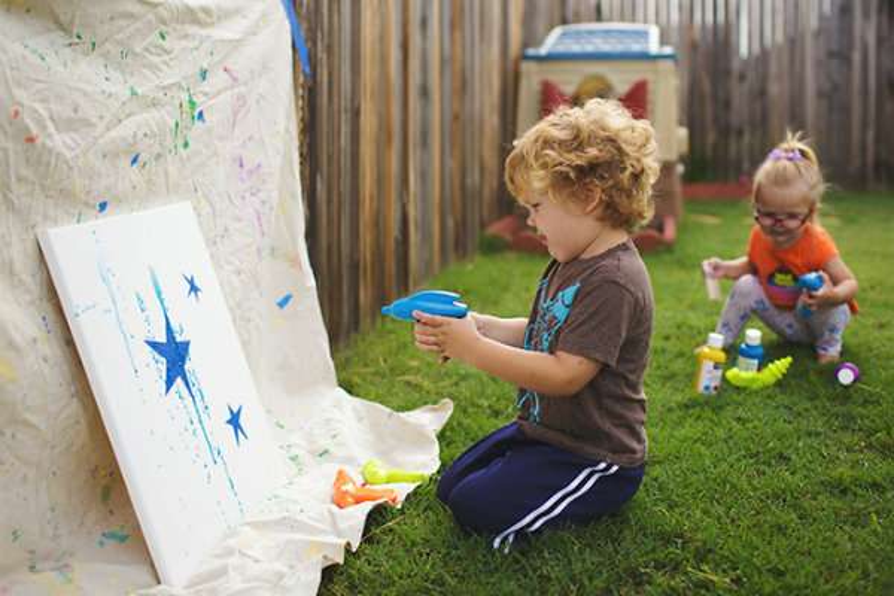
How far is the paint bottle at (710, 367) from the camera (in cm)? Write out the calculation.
Edges: (712, 332), (710, 394)
Real span: about 20.9 cm
Span in the image = sqrt((712 - 710)^2 + (394 - 332)^2) = 62 px
Focal length: about 940 px
Depth = focal length * real span / span in the image = 940 * 20.9 / 62 = 316.9 cm
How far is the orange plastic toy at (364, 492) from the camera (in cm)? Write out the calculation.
Edges: (333, 479), (397, 504)
Real span: about 17.6 cm
Span in the image = sqrt((397 - 333)^2 + (504 - 479)^2) = 69 px
Depth = focal length * real span / span in the image = 940 * 17.6 / 69 = 239.8 cm
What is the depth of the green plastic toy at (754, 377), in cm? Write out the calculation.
Edges: (724, 376), (793, 362)
Real span: about 24.2 cm
Span in the image = sqrt((793 - 724)^2 + (376 - 362)^2) = 70 px
Depth = focal length * real span / span in the image = 940 * 24.2 / 70 = 325.0 cm
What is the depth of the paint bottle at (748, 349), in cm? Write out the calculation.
Edges: (754, 327), (748, 371)
Real span: about 15.3 cm
Span in the image = sqrt((754 - 748)^2 + (371 - 327)^2) = 44 px
Depth = focal length * real span / span in the image = 940 * 15.3 / 44 = 326.9 cm
